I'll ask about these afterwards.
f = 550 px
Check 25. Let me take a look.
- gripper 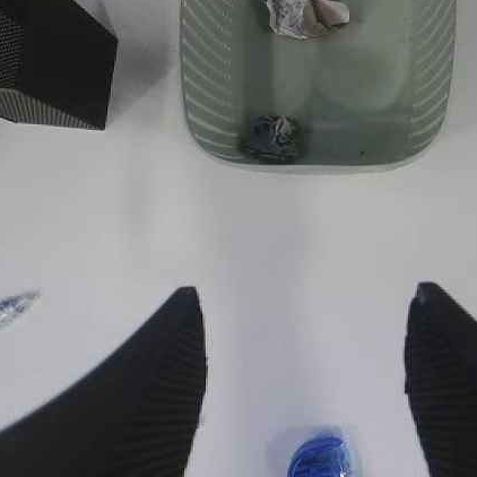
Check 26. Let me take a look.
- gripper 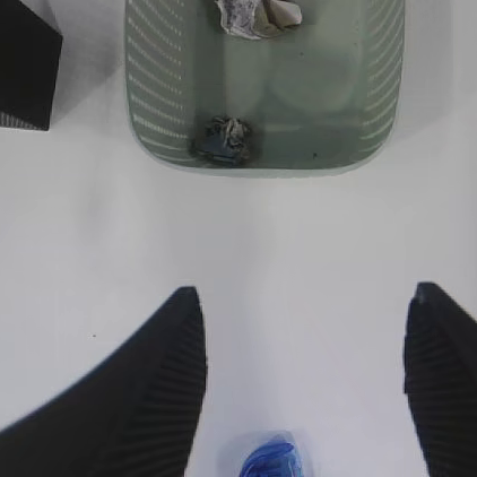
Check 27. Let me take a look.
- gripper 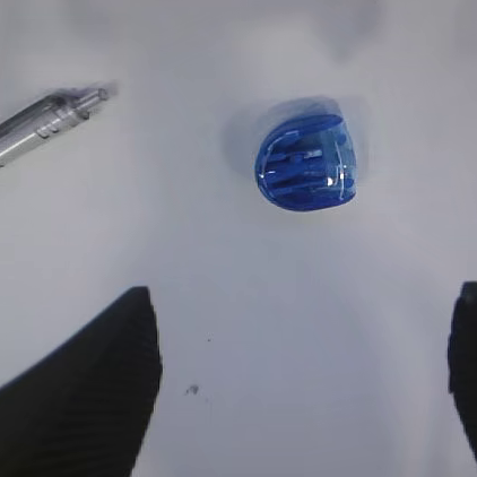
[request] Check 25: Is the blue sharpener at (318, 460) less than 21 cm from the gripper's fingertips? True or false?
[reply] False.
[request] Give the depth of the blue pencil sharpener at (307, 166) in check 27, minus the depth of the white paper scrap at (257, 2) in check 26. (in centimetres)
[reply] -15.4
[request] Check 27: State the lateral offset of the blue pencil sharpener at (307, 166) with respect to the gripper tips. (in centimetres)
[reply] 0.4 right
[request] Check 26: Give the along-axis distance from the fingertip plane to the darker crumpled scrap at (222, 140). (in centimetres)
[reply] 25.4
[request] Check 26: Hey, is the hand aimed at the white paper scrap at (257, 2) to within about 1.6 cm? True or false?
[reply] False.
